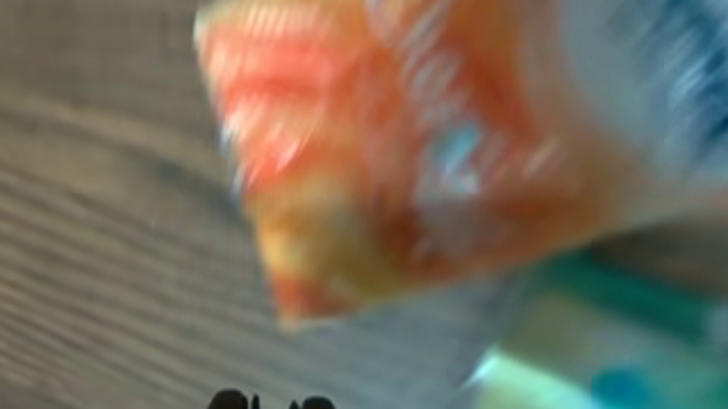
the surface at column 315, row 201 depth (from camera):
0.11 meters
nearer to lens (the surface at column 283, row 273 / the surface at column 576, row 126):
the surface at column 576, row 126
the surface at column 87, row 196 vs the surface at column 704, row 46 depth delta:
0.07 meters
viewer distance to the surface at column 647, row 12:
0.08 meters
